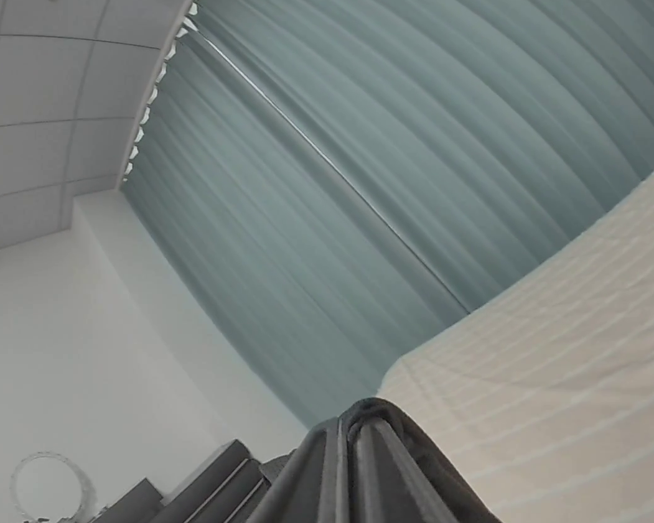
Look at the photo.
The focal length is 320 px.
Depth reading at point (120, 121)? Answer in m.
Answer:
Approximately 2.16 metres
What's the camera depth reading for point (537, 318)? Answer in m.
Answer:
Approximately 0.74 metres
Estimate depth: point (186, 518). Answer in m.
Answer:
Approximately 1.55 metres
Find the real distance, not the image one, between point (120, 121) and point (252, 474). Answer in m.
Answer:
Approximately 2.79 metres
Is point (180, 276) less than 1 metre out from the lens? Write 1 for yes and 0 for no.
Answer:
0
